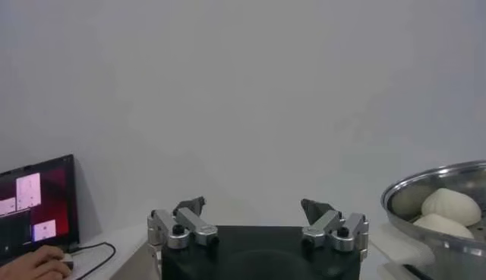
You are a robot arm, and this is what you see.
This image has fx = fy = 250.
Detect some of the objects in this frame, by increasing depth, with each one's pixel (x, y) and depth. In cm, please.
silver metal steamer pot: [456, 259], 26.3 cm
white steamed bun: [434, 222], 35.1 cm
white steamed bun: [460, 208], 39.9 cm
black laptop: [38, 208], 69.8 cm

